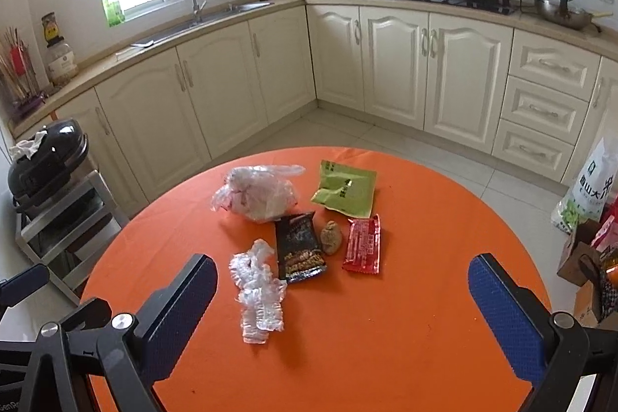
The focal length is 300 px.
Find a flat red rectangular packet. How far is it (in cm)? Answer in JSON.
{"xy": [363, 244], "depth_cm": 33.0}
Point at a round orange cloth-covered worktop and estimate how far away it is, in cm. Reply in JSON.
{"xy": [396, 362], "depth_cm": 22.7}
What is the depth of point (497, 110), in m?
1.294
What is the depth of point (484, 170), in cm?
147.9
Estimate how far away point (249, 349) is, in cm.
24.3
